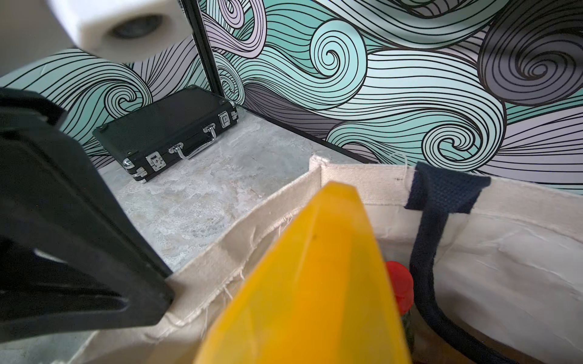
- Camera distance of the spot at pixel [178, 320]? [inches]
- 4.2in.
- What's the distance from my viewpoint to the spot at pixel [259, 214]? [inches]
- 4.9in.
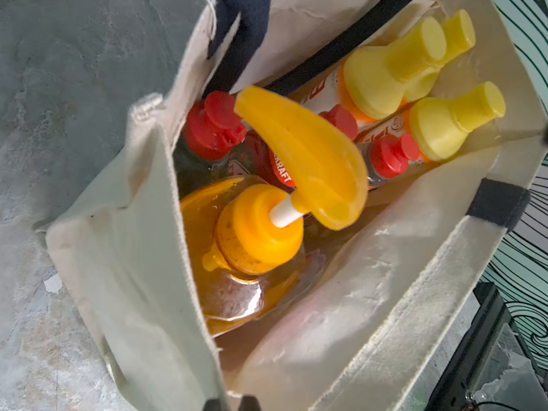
- Camera distance of the spot at pixel [479, 192]? [inches]
- 10.5in.
- What's the distance from my viewpoint to the spot at pixel [293, 64]? [inches]
- 11.3in.
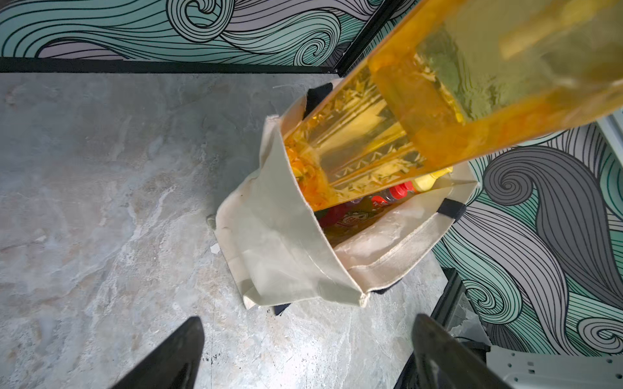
- Camera distance of the spot at pixel [193, 299]? [inches]
- 12.1in.
- What's the distance from my viewpoint to the spot at pixel [50, 192]? [inches]
- 10.5in.
